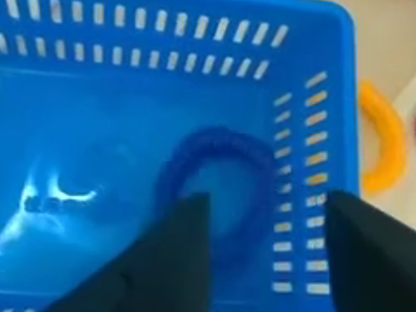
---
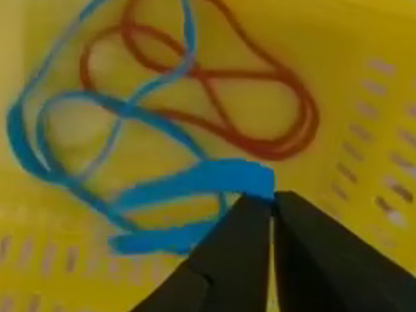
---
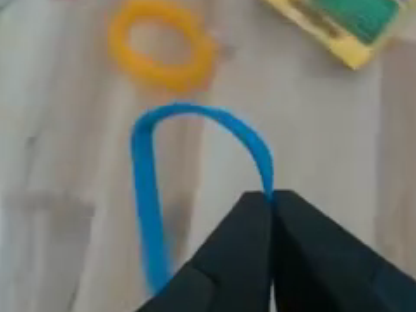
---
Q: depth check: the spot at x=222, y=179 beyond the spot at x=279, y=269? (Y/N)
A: Y
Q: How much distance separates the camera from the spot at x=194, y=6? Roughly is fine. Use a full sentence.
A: By my estimate, the spot at x=194, y=6 is 11 inches from the camera.
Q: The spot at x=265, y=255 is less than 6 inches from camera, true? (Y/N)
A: Y
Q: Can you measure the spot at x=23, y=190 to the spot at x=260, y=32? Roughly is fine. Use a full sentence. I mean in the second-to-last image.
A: Measured point to point, the spot at x=23, y=190 and the spot at x=260, y=32 are 4 inches apart.
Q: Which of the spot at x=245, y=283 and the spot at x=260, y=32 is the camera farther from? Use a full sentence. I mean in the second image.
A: Ranking the spot at x=245, y=283 and the spot at x=260, y=32 by depth, the farther comes out as the spot at x=260, y=32.
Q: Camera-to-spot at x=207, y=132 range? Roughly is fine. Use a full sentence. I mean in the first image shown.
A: The spot at x=207, y=132 is at a depth of 9 inches.
